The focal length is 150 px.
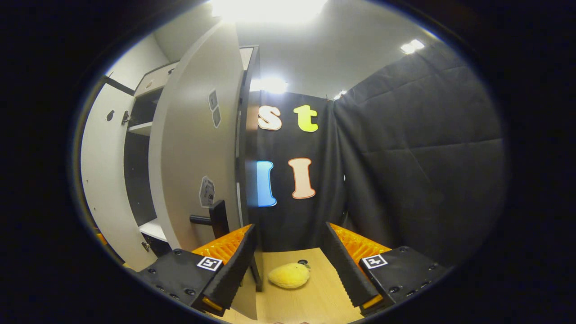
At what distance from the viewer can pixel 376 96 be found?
683mm

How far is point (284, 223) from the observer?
866mm

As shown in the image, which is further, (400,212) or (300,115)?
(300,115)

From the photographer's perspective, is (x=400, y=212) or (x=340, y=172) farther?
(x=340, y=172)

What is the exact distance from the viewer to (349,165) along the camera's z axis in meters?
0.947

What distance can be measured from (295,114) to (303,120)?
0.087 m

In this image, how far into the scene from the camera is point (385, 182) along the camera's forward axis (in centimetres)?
64.8

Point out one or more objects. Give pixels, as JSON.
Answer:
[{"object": "yellow plush lemon-shaped toy", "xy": [289, 275]}, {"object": "black bar handle", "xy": [216, 220]}]

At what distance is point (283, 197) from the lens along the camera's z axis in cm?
89.4

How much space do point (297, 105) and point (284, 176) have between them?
685 millimetres

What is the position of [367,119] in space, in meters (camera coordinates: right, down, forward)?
(0.514, -0.336, 0.791)

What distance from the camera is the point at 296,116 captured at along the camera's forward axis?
3.506 ft

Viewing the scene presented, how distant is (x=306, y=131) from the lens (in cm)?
106.8

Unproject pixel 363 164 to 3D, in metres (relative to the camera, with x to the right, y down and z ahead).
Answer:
(0.482, -0.010, 0.828)

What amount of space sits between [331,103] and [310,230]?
4.126 ft

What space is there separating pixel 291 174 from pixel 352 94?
84.9cm

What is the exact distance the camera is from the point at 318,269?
1.886ft

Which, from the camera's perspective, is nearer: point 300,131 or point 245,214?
point 245,214
